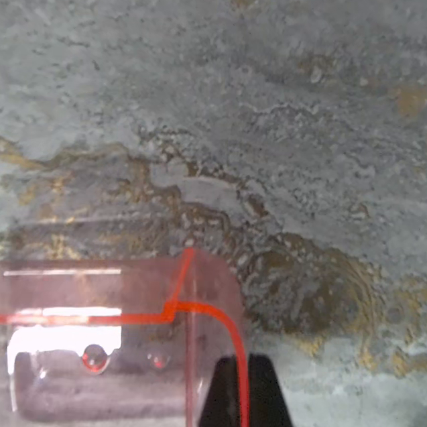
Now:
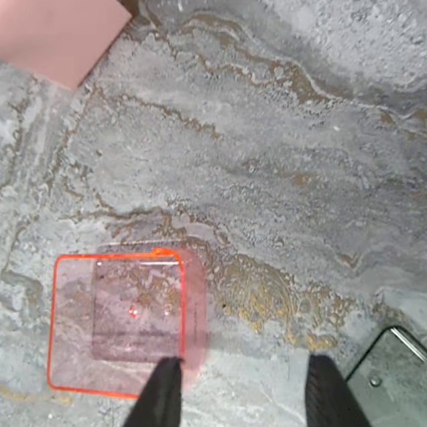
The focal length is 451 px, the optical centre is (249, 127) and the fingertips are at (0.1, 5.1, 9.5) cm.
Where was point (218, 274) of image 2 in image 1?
[245, 269]
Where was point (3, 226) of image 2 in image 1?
out of view
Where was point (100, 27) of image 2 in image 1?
out of view
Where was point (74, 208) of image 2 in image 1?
out of view
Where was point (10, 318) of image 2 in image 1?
out of view
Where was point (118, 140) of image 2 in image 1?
out of view
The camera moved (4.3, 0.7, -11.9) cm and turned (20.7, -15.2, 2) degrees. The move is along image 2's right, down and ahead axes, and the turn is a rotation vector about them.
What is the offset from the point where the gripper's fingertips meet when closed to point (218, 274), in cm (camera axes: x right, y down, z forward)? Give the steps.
Same point in image 1: (245, 269)
Lens distortion: small
Corrected for the turn = (245, 269) rotated by (-20.7, 15.2, -2) degrees = (391, 491)
Shift in y = 491 − 274 = 217 px
Pixels from centre = 491 − 127 = 364 px
Depth = (focal length × move down − pixels from centre × move ahead) / shift = (451 × 0.7 − 364 × (-11.9)) / 217 = (315.7 − (-4331.6)) / 217 = 4647.3 / 217 = 21.4 cm
Right of the camera ≈ -1.4 cm
Down from the camera ≈ 6.5 cm
From the fingertips = (right, down, depth) − fingertips = (-1.4, 6.5, 21.4) − (0.1, 5.1, 9.5) = (-1.5, 1.4, 11.9) cm
Between the fingers? no
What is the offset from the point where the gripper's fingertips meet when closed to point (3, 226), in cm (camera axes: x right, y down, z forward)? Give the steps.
Same point in image 1: out of view, so can't triangulate
Depth ≈ 23.6 cm
Right of the camera ≈ -12.9 cm
Down from the camera ≈ 4.8 cm
From the fingertips = (right, down, depth) − fingertips = (-12.9, 4.8, 23.6) − (0.1, 5.1, 9.5) = (-13.0, -0.3, 14.1) cm
Between the fingers? no
